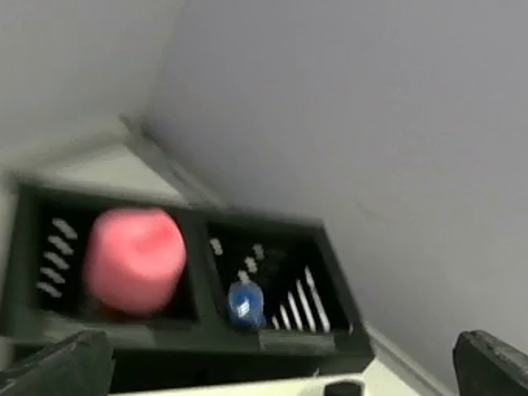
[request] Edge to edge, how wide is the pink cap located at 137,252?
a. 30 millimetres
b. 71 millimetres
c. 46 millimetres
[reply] c
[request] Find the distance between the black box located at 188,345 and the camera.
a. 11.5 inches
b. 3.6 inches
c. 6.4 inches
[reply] a
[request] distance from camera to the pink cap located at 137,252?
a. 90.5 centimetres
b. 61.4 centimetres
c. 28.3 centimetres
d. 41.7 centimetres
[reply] c
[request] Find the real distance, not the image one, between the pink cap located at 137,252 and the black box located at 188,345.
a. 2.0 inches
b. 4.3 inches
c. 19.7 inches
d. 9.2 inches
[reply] a
